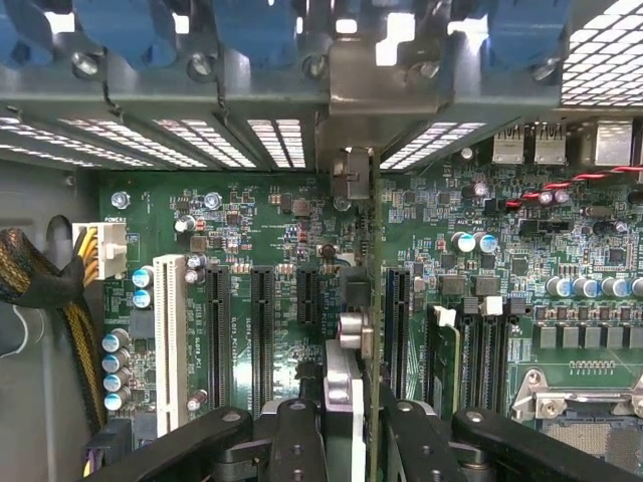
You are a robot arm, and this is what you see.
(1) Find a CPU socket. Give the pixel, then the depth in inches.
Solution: (589,411), 7.3 inches
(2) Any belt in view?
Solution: no
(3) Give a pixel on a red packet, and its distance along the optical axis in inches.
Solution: no red packet in view
